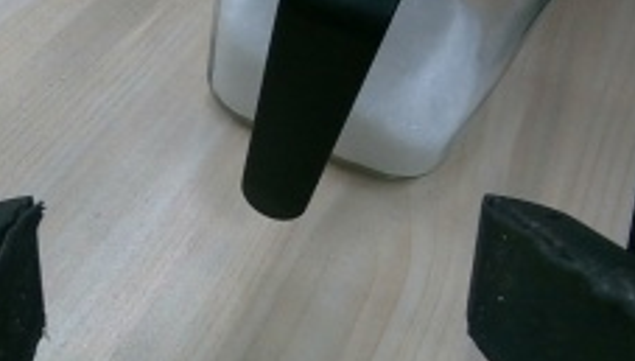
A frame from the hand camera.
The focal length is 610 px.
**Report the depth value at the spot at pixel (278, 118). Tell me briefly.**
It's roughly 11.7 cm from the lens.

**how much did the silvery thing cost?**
i can't tell its price from a photo.

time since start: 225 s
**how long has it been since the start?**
225 seconds

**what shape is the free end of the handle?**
rounded

**Say which is nearer to the lens: the spot at pixel (493, 43) or the spot at pixel (331, 60). Tell me briefly.**
The spot at pixel (331, 60) is nearer.

**How far off is the spot at pixel (594, 107) from whoever took this picture? Tell me briefly.**
Somewhere near 21.0 cm.

**Between the spot at pixel (300, 93) and the container at (401, 62), which is at greater depth? Tell me briefly.**
The container at (401, 62) is more distant.

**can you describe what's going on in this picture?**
a silvery object with a long black handle sits on a pale wood-grain surface, cut off by the top of the frame. two dark gripper fingers come in from the lower left and lower right, with a wide gap between them.

